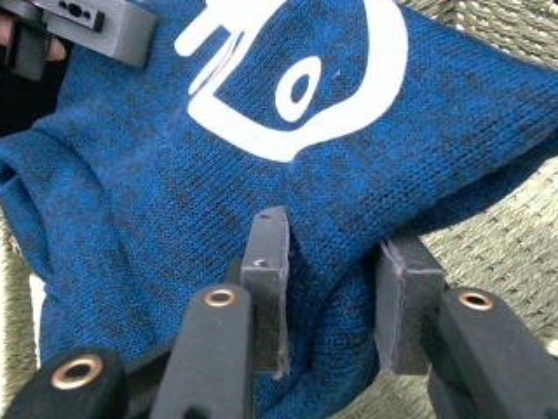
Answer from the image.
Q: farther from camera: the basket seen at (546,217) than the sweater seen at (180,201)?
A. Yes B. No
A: A
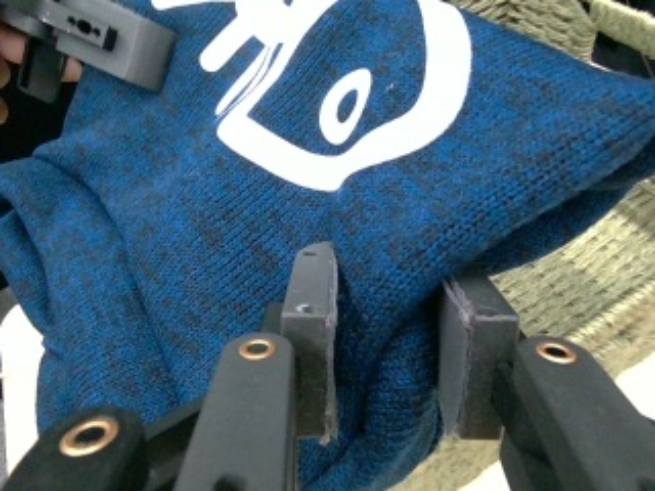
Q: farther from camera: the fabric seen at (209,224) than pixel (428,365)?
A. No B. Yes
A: B
